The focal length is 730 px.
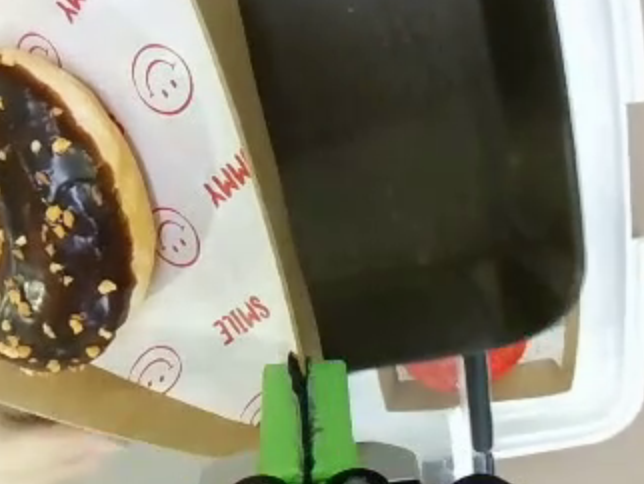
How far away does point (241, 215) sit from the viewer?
0.17 meters

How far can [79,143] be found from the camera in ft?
0.49

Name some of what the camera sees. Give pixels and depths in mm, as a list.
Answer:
- cardboard box (243, 107): 155 mm
- chocolate donut (15, 209): 154 mm

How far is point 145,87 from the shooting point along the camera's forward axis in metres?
0.16

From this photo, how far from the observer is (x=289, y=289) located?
0.17m

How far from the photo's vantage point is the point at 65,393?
20.2cm

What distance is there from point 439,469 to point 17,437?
1.202 ft

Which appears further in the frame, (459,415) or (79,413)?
(459,415)

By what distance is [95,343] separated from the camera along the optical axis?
0.17 m

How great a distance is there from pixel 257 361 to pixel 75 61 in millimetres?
88

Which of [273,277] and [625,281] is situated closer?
[273,277]

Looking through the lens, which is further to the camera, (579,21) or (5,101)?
(579,21)

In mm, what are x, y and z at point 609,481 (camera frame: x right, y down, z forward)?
(266, 220, 610)

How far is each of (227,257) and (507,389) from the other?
0.41 m

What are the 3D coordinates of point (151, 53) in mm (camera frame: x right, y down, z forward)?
(-38, -42, 154)

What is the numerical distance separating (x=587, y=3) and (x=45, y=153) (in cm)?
37.2

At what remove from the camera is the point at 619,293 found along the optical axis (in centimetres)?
50.1

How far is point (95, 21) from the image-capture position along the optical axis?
0.503ft
